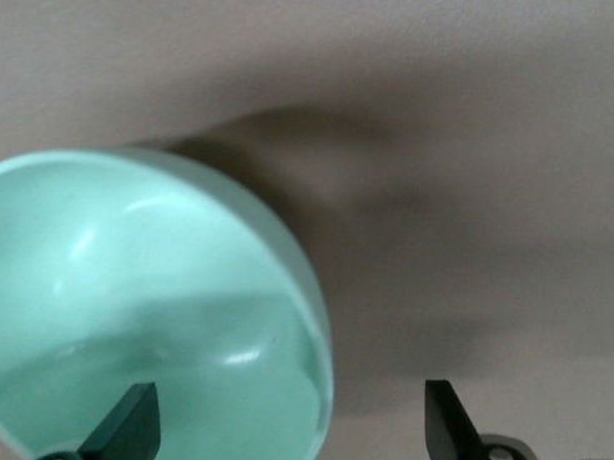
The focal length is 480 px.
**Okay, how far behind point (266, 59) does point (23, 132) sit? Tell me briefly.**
Looks like 33 mm.

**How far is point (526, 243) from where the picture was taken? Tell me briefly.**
About 167 mm.

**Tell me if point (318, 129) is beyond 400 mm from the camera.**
no

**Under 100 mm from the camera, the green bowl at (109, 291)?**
no

